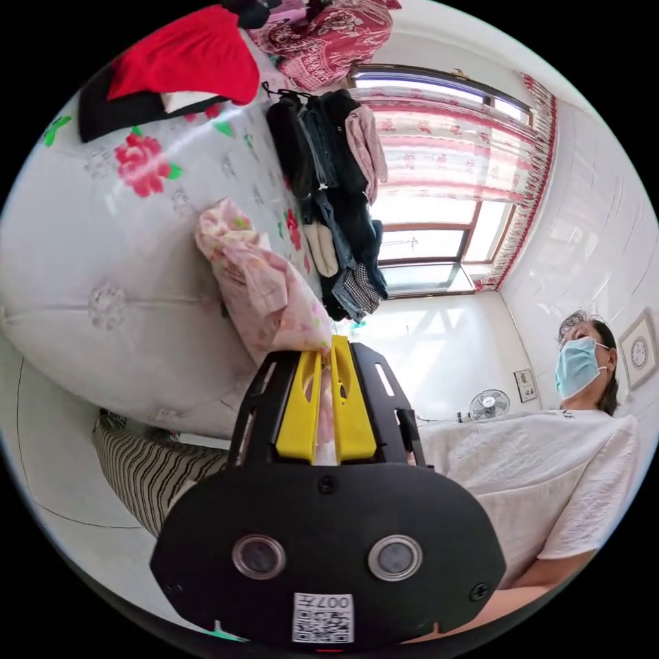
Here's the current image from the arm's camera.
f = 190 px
I'd like to know the distance between the point at (343, 447) and the point at (255, 215). Give it in centimetres. Round it. Answer in JSON. Answer: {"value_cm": 40}
Where along the depth axis is the point at (493, 333), counting from the camera? Give it in centimetres. Round it. Answer in JSON. Answer: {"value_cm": 220}
What distance is the point at (438, 257) from the camera at? Give it in centimetres. Round it. Answer in JSON. Answer: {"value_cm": 247}
